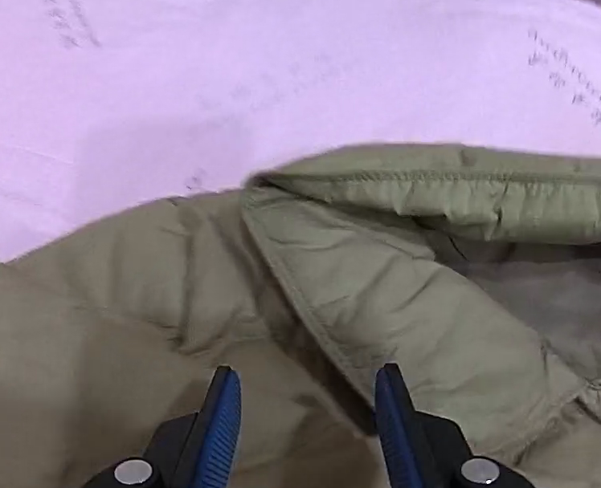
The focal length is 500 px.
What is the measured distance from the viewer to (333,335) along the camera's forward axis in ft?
0.49

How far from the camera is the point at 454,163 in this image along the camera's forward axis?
0.538 ft

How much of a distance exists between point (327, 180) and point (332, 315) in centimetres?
4.6

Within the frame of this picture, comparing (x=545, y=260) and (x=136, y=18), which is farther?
(x=136, y=18)

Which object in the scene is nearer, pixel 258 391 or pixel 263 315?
pixel 258 391

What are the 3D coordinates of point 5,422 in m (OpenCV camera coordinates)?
(-0.087, 0.052, 0.120)

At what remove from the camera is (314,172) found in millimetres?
169

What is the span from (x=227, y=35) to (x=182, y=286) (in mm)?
194

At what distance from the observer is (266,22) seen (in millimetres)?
306

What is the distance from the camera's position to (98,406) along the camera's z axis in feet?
0.42

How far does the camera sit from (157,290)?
0.18m

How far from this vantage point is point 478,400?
13.9 cm

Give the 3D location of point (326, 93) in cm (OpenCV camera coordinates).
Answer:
(1.5, -8.5, 27.0)

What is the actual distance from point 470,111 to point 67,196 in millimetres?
219

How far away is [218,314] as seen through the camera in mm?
171

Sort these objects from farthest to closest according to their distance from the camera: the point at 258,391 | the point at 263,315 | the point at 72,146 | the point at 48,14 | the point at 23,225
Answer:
the point at 48,14, the point at 72,146, the point at 23,225, the point at 263,315, the point at 258,391

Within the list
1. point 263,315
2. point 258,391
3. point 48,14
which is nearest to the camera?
point 258,391

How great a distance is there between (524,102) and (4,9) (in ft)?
1.16

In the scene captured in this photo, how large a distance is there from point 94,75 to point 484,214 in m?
0.23

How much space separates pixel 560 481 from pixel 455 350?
5.9cm

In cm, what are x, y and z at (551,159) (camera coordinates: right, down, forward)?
(9.1, -3.1, 16.1)

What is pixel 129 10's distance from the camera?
1.001 ft

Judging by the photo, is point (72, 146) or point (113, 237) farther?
point (72, 146)
